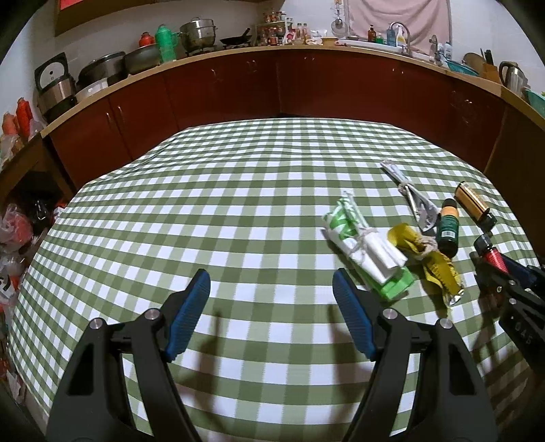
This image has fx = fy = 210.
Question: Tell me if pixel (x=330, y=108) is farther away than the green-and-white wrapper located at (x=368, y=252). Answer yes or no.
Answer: Yes.

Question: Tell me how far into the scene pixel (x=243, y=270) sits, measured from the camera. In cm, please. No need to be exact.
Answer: About 16 centimetres.

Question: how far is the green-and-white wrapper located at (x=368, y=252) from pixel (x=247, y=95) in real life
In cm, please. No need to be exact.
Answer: About 163 centimetres.

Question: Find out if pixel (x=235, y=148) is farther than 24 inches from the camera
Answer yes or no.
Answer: No.

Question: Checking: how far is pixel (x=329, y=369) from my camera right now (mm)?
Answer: About 103 millimetres.

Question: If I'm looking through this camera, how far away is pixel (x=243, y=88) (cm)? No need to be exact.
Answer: About 134 centimetres.

